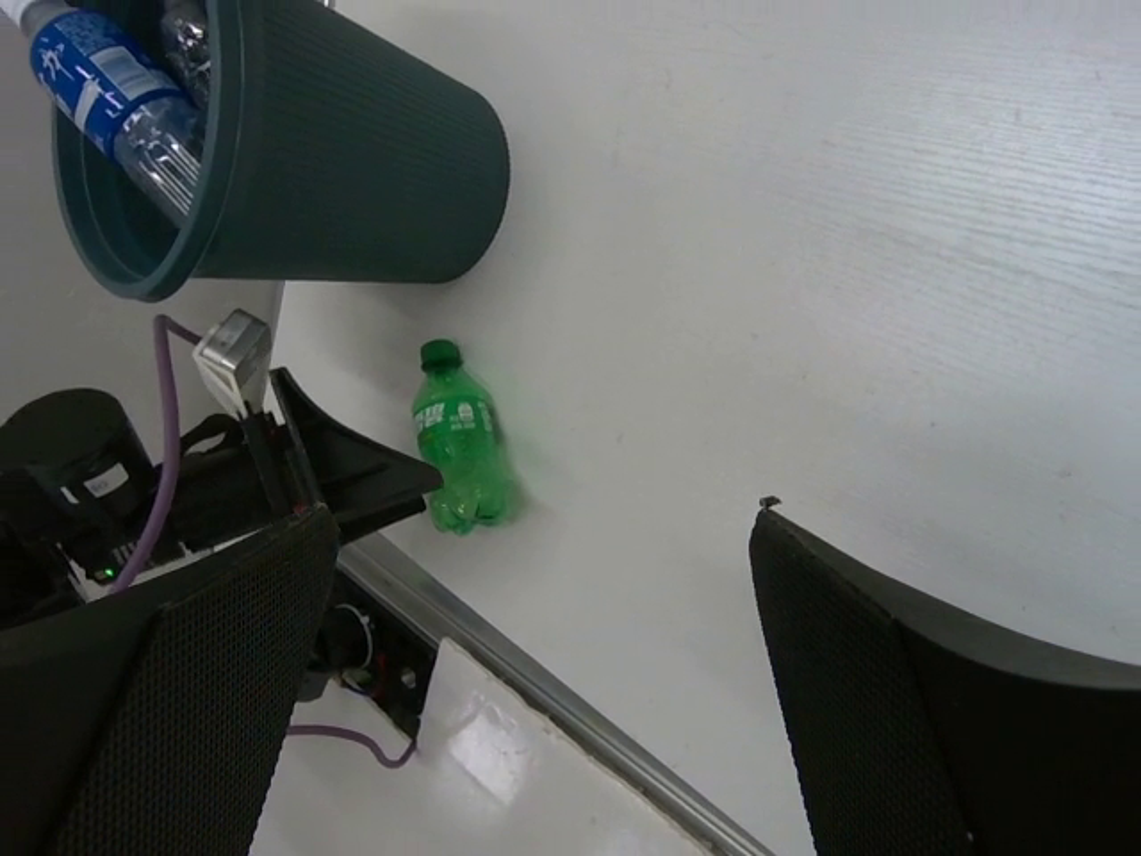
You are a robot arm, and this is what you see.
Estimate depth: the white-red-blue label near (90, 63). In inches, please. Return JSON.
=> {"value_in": 15.9}
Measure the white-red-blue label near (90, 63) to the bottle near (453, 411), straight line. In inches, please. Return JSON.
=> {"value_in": 12.2}
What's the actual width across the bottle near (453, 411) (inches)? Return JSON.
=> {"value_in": 2.6}
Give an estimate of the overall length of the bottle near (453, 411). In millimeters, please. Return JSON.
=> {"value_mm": 156}
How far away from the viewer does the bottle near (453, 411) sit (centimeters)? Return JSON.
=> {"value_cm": 54.8}
